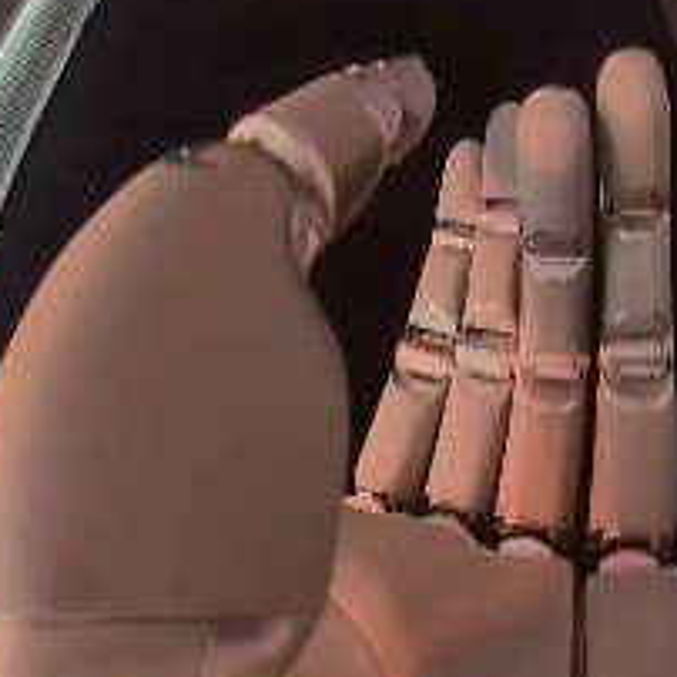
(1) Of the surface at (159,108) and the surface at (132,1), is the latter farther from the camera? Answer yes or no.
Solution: yes
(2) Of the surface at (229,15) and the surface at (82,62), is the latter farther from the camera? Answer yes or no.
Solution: yes
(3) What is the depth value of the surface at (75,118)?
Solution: 1.23 m
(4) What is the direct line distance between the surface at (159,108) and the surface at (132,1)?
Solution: 0.55 m
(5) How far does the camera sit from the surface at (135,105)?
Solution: 1.08 m
